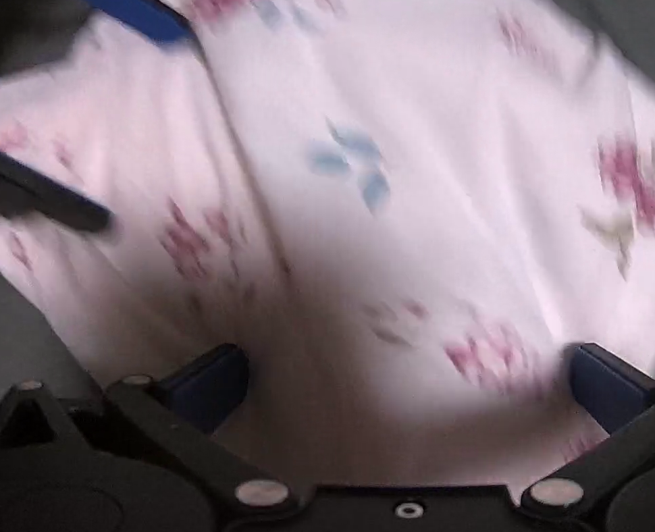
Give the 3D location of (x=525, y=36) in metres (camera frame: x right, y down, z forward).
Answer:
(0.067, -0.081, 0.154)

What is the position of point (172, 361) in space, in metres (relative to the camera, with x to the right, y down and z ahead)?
(-0.051, 0.031, 0.157)

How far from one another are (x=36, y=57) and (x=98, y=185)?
0.11 meters

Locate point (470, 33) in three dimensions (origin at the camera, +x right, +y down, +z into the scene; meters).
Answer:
(0.046, -0.078, 0.153)

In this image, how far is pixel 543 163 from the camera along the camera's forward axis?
5.55 inches

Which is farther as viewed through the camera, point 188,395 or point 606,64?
point 606,64

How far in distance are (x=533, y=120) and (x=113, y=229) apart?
140 millimetres

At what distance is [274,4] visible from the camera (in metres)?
0.16

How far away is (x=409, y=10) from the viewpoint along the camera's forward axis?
0.16 metres

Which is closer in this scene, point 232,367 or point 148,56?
point 232,367

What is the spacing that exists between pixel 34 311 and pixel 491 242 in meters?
0.17

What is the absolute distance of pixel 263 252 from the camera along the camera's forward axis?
0.516 feet

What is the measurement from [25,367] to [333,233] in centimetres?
13.3

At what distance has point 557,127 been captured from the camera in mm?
143

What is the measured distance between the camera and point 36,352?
0.17 m

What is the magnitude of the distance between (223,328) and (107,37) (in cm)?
13.6

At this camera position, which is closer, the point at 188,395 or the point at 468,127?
the point at 188,395

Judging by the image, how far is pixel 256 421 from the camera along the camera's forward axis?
156 millimetres

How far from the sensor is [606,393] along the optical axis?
0.341 feet

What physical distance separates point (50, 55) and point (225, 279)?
0.509 feet

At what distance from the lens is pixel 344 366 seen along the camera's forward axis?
145 millimetres
